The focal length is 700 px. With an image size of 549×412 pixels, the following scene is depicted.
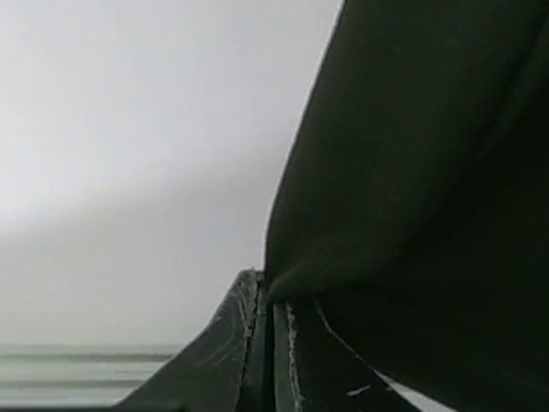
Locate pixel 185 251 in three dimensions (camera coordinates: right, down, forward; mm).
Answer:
(-68, 34, 530)

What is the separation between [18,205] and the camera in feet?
1.554

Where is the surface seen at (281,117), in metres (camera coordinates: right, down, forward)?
(0.005, -0.061, 0.480)

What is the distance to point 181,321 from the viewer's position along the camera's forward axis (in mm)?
566

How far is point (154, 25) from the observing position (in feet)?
1.381

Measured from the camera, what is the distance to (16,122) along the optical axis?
1.433 feet

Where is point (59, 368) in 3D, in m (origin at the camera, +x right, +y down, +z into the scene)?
(-0.168, 0.127, 0.546)

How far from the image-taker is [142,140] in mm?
465

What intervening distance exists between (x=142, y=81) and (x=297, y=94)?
4.11 inches

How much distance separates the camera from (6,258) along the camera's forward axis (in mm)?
498

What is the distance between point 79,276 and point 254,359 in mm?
448

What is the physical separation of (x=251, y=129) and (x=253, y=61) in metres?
0.050

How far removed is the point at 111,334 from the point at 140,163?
6.19 inches

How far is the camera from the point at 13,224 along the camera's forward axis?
0.482m

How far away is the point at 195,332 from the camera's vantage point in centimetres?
57.5

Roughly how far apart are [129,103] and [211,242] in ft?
0.440

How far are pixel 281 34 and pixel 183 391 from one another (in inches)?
15.24

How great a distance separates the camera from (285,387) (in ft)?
0.286
